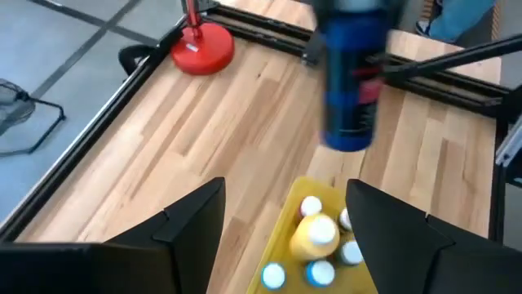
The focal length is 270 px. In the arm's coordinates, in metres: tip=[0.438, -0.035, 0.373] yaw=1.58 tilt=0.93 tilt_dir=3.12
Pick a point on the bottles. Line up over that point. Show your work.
Bottles: pixel (314, 233)
Going straight down, the gripper lands at: (261, 279)
Offset right in the picture ≈ 0.054 m
Offset up in the picture ≈ 0.038 m
Picture right, in the arm's axes = (cos(yaw), sin(yaw)) = (cos(1.58), sin(1.58)) = (-0.009, 1.000)
Picture up, in the arm's axes = (-sin(yaw), cos(yaw)) = (-1.000, -0.009)
Move = offset right × picture right + offset up × picture up = 0.054 × (-0.009, 1.000) + 0.038 × (-1.000, -0.009) = (-0.038, 0.054) m
Goal = tip + move = (0.438, -0.035) + (-0.038, 0.054) = (0.400, 0.019) m
Length of the move = √((-0.038)² + 0.054²) = 0.066 m
Already lined up (within 0.02 m)? 0.066 ≥ 0.02, so no
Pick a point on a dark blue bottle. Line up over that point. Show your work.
Dark blue bottle: pixel (351, 90)
Going straight down, the gripper lands at: (261, 279)
Offset right in the picture ≈ 0.032 m
Offset up in the picture ≈ 0.050 m
Picture right, in the arm's axes = (cos(yaw), sin(yaw)) = (cos(1.58), sin(1.58)) = (-0.009, 1.000)
Picture up, in the arm's axes = (-sin(yaw), cos(yaw)) = (-1.000, -0.009)
Move = offset right × picture right + offset up × picture up = 0.032 × (-0.009, 1.000) + 0.050 × (-1.000, -0.009) = (-0.050, 0.032) m
Goal = tip + move = (0.438, -0.035) + (-0.050, 0.032) = (0.388, -0.003) m
Length of the move = √((-0.050)² + 0.032²) = 0.059 m
Already lined up (within 0.02 m)? 0.059 ≥ 0.02, so no
